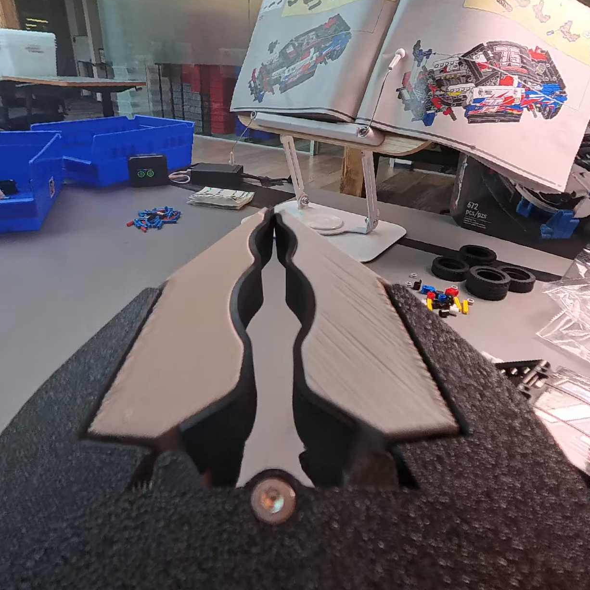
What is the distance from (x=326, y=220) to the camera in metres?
0.605

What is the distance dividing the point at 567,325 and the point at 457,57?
28.6 centimetres

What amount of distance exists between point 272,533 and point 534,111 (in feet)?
1.600

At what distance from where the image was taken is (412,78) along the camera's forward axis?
0.404 meters

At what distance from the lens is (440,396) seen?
0.242ft

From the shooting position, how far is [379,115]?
42.2 centimetres

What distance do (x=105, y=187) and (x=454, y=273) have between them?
0.657m

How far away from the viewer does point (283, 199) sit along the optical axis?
72.5 centimetres

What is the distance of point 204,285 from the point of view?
0.314 feet

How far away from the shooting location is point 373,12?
419 mm

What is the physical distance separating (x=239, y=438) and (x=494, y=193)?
613mm

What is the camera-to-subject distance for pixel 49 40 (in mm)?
3620

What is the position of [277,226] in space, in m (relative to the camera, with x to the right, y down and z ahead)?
(-0.006, -0.023, 0.122)

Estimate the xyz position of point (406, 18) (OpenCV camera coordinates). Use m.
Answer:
(0.124, -0.311, 0.403)

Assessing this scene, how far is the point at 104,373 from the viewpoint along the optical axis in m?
0.075

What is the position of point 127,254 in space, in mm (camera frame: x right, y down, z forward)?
(-220, -57, 493)

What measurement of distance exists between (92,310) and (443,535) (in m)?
0.400
